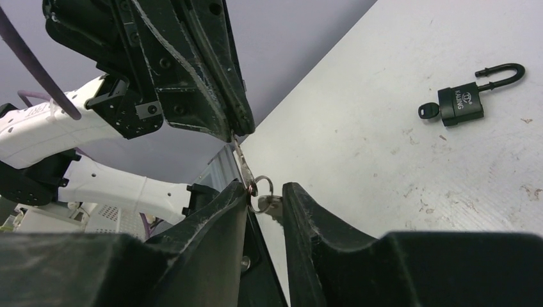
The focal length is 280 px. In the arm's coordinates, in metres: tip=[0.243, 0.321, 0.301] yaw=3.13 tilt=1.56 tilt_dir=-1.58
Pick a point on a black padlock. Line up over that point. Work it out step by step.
Black padlock: pixel (458, 108)
Where the gripper would land: (435, 289)
Offset right in the image ≈ 0.115 m
Offset up in the image ≈ 0.209 m
Image right, in the arm's axes = (cos(yaw), sin(yaw)) = (cos(3.13), sin(3.13)) = (-1.000, 0.012)
Image up, in the arm's axes = (-sin(yaw), cos(yaw)) = (-0.012, -1.000)
Move = offset right × image right + offset up × image up = 0.115 × (-1.000, 0.012) + 0.209 × (-0.012, -1.000) = (-0.118, -0.208) m
Target = tip + move = (0.243, 0.321) + (-0.118, -0.208) = (0.125, 0.113) m
Length of the move = √((-0.118)² + (-0.208)²) = 0.239 m
Lined up before moving (within 0.02 m)? 0.239 ≥ 0.02, so no
